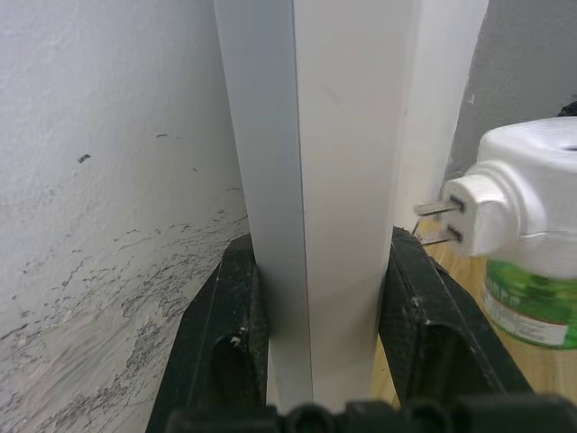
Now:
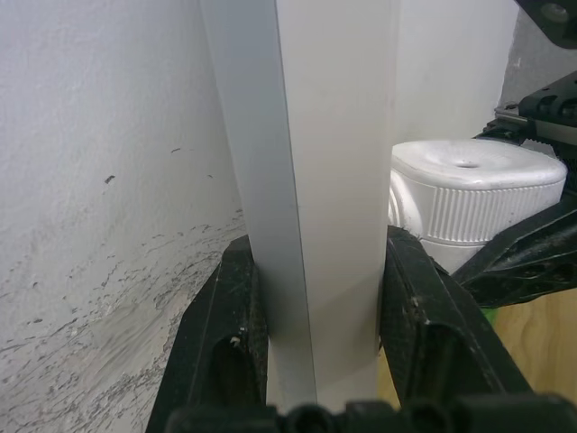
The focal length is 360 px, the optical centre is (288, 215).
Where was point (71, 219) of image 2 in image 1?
[33, 201]
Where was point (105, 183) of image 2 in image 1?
[79, 163]
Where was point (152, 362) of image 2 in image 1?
[113, 379]
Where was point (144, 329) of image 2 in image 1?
[107, 340]
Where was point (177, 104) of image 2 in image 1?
[167, 83]
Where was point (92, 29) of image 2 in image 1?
out of view
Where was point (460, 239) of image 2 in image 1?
moved
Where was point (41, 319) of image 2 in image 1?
out of view
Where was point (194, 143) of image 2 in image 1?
[182, 130]
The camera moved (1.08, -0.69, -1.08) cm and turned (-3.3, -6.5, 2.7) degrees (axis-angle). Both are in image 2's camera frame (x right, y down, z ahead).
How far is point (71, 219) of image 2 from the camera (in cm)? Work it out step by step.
In image 1: (33, 201)
Lens distortion: small
Without the rotation = (33, 201) rotated by (3.3, 6.5, -2.7) degrees = (89, 192)
Disparity in y = 192 - 219 = -27 px
Pixels from centre = 192 - 215 = -23 px
Depth = (focal length · move down - pixels from centre · move ahead) / disparity = (360 · (-0.69) - (-23) · (-1.08)) / (-27) = (-248.4 - 24.84) / (-27) = -273.24 / (-27) = 10.1 cm
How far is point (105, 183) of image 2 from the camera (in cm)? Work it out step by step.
In image 1: (79, 163)
Lens distortion: small
Without the rotation = (79, 163) rotated by (3.3, 6.5, -2.7) degrees = (126, 154)
Disparity in y = 154 - 183 = -29 px
Pixels from centre = 154 - 215 = -61 px
Depth = (focal length · move down - pixels from centre · move ahead) / disparity = (360 · (-0.69) - (-61) · (-1.08)) / (-29) = (-248.4 - 65.88) / (-29) = -314.28 / (-29) = 10.8 cm
